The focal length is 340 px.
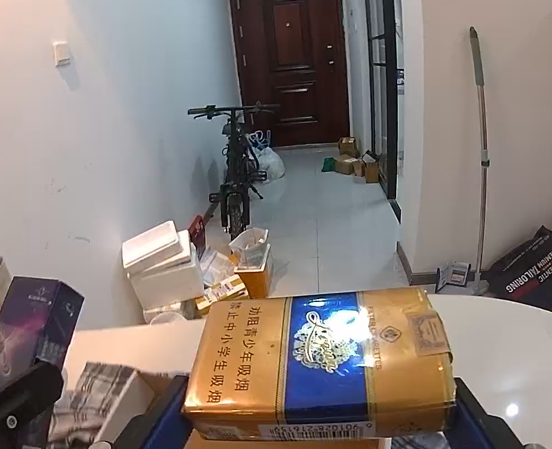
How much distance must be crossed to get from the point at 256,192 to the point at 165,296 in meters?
1.432

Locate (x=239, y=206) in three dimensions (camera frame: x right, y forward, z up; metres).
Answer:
(-0.194, 1.837, 0.101)

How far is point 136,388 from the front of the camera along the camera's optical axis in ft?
0.920

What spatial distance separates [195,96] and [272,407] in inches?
101.32

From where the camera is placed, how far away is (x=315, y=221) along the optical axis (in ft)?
7.498

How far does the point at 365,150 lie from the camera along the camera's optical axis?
3113mm

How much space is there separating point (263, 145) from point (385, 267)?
1684mm

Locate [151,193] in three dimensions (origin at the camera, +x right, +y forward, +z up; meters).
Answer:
(-0.642, 1.680, 0.175)

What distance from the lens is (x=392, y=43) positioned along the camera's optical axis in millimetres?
1915

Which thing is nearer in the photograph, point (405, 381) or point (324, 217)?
point (405, 381)

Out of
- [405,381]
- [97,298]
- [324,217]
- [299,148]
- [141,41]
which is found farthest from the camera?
[299,148]

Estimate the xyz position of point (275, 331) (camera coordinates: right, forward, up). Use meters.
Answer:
(0.000, 0.111, -0.036)

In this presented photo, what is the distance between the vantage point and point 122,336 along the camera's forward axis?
417 mm

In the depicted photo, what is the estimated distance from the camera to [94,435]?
266mm

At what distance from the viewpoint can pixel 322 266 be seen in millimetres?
1815

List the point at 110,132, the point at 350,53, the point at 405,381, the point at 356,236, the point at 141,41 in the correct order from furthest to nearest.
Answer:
1. the point at 350,53
2. the point at 356,236
3. the point at 141,41
4. the point at 110,132
5. the point at 405,381

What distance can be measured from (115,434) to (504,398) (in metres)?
0.382

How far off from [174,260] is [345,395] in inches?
50.96

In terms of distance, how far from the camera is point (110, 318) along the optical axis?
1194mm

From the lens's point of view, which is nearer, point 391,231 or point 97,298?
point 97,298

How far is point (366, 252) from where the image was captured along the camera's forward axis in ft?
6.118

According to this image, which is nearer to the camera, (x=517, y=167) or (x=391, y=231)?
(x=517, y=167)

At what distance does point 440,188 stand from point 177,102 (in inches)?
64.24
